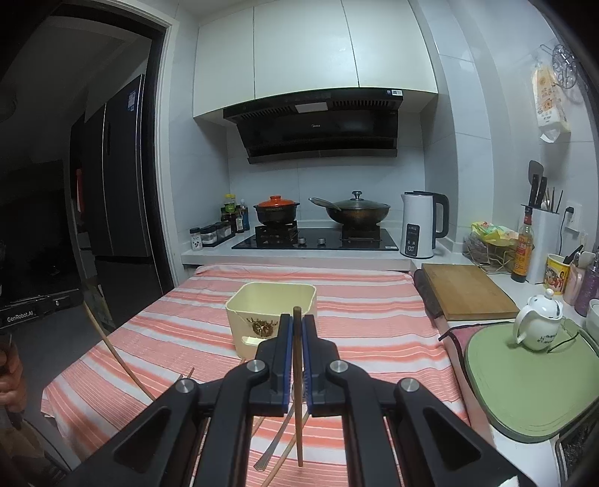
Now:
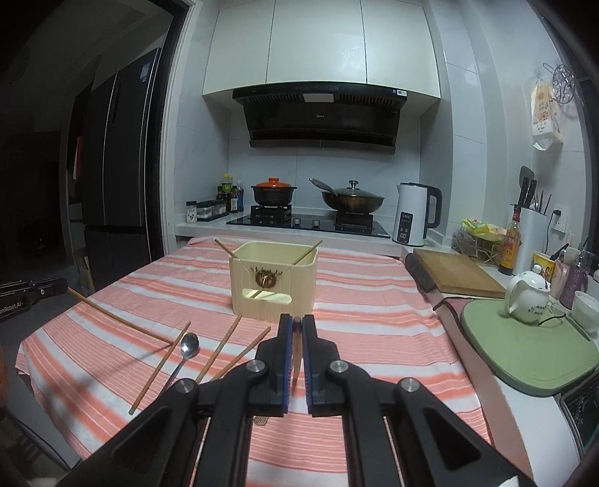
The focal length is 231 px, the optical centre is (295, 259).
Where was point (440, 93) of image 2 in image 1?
[436, 88]
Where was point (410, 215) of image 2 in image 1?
[417, 227]
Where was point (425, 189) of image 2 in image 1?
[430, 197]
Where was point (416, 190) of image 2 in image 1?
[421, 199]
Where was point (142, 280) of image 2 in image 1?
[150, 320]
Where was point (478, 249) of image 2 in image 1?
[490, 256]
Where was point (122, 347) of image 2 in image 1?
[137, 396]
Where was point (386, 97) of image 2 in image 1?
[381, 99]
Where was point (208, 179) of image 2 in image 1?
[210, 201]
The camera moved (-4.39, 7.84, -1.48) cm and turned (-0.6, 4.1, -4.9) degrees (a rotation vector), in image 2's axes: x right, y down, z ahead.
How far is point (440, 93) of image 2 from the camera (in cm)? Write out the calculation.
Same point in image 1: (436, 88)
Lens distortion: too large to triangulate
Depth by eye ≈ 74.6 cm
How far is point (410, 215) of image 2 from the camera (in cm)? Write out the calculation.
Same point in image 1: (417, 227)
Lens distortion: too large to triangulate
Depth by eye ≈ 79.5 cm
